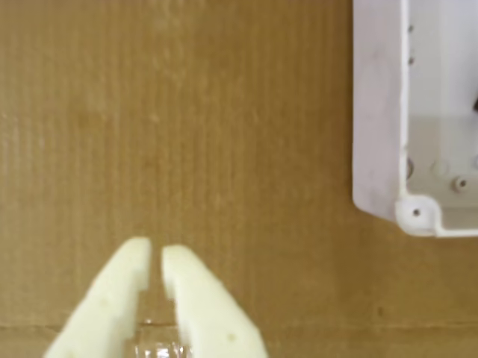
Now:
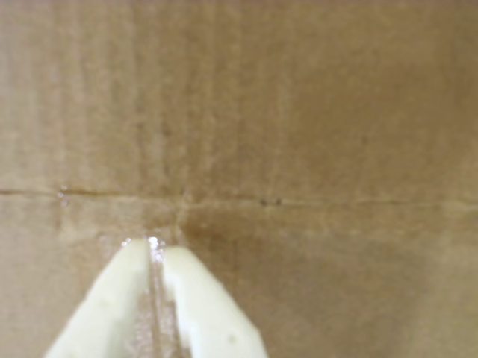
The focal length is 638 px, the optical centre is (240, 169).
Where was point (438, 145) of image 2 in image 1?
[331, 296]
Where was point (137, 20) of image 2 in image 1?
[183, 242]
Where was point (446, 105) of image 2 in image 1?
[332, 277]
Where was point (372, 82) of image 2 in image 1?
[295, 267]
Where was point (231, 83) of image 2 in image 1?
[227, 269]
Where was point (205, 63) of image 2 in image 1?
[215, 260]
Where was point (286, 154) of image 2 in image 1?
[255, 302]
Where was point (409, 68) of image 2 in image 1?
[312, 260]
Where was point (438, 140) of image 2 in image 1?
[331, 294]
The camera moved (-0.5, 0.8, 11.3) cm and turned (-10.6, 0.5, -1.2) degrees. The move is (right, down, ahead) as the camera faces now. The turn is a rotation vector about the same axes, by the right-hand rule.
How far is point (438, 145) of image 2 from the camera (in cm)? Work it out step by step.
In image 1: (331, 296)
Lens distortion: small
Without the rotation = (331, 296) rotated by (10.6, -0.5, 1.2) degrees = (322, 178)
Disparity in x = 322 − 438 = -116 px
Pixels from centre = 322 − 240 = 82 px
Depth = (focal length × move right − pixels from centre × move ahead) / disparity = (638 × (-0.5) − 82 × 11.3) / (-116) = (-319 − 926.6) / (-116) = -1245.6 / (-116) = 10.7 cm
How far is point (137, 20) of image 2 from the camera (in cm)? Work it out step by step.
In image 1: (183, 242)
Lens distortion: small
Without the rotation = (183, 242) rotated by (10.6, -0.5, 1.2) degrees = (177, 122)
Disparity in y = 122 − 20 = 102 px
Pixels from centre = 122 − 169 = -47 px
Depth = (focal length × move down − pixels from centre × move ahead) / disparity = (638 × 0.8 − (-47) × 11.3) / 102 = (510.4 − (-531.1)) / 102 = 1041.5 / 102 = 10.2 cm
